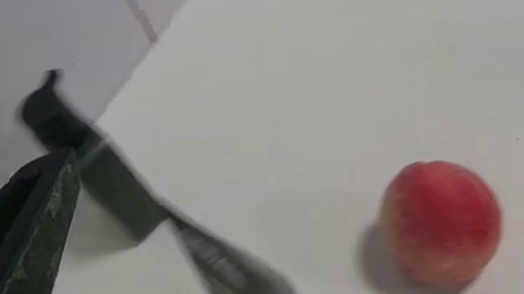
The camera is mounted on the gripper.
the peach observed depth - 37.5cm
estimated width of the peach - 7.2cm
